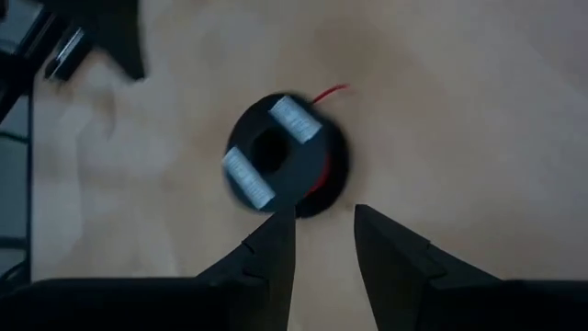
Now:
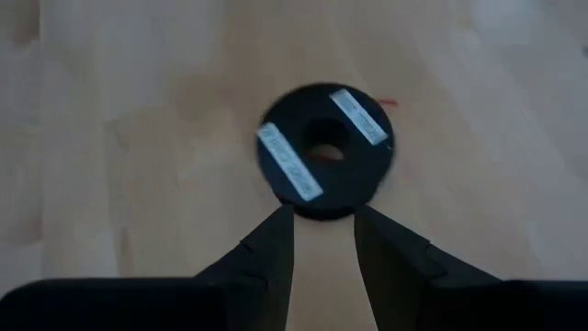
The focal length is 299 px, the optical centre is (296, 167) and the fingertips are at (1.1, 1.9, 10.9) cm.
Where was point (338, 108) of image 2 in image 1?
[274, 118]
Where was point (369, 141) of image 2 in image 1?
[299, 139]
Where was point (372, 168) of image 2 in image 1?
[310, 162]
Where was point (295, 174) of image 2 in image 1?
[251, 187]
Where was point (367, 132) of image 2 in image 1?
[297, 132]
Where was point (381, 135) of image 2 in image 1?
[315, 128]
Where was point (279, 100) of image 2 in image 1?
[235, 126]
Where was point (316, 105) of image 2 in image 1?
[259, 121]
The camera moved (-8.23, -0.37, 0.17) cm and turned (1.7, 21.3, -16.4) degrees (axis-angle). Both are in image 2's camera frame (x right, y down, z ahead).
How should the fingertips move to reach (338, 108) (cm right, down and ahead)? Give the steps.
In image 1: (274, 118)
Lens distortion: small
Corrected for the turn = (274, 118) rotated by (-1.7, -21.3, 16.4) degrees = (171, 101)
Shift in x = 171 - 338 = -167 px
Pixels from centre = 171 - 296 = -125 px
Depth = (focal length * move right - pixels from centre * move ahead) / shift = (299 * (-8.23) - (-125) * 0.17) / (-167) = (-2460.77 - (-21.25)) / (-167) = -2439.52 / (-167) = 14.6 cm
Right of the camera = (x - centre x) * depth / focal length = (338 - 296) * 14.6 / 299 = 2.1 cm
Down from the camera = (y - centre y) * depth / focal length = (108 - 167) * 14.6 / 299 = -2.9 cm
From the fingertips = (right, down, depth) - fingertips = (2.1, -2.9, 14.6) - (1.1, 1.9, 10.9) = (1.0, -4.8, 3.7) cm
If I closed now, would that point be between the fingertips? no
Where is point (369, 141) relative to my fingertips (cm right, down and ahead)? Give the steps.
In image 1: (299, 139)
Lens distortion: small
Corrected for the turn = (299, 139) rotated by (-1.7, -21.3, 16.4) degrees = (192, 132)
Shift in x = 192 - 369 = -177 px
Pixels from centre = 192 - 296 = -104 px
Depth = (focal length * move right - pixels from centre * move ahead) / shift = (299 * (-8.23) - (-104) * 0.17) / (-177) = (-2460.77 - (-17.68)) / (-177) = -2443.09 / (-177) = 13.8 cm
Right of the camera = (x - centre x) * depth / focal length = (369 - 296) * 13.8 / 299 = 3.4 cm
Down from the camera = (y - centre y) * depth / focal length = (141 - 167) * 13.8 / 299 = -1.2 cm
From the fingertips = (right, down, depth) - fingertips = (3.4, -1.2, 13.8) - (1.1, 1.9, 10.9) = (2.3, -3.1, 2.9) cm
If I closed now, would that point be between the fingertips? no
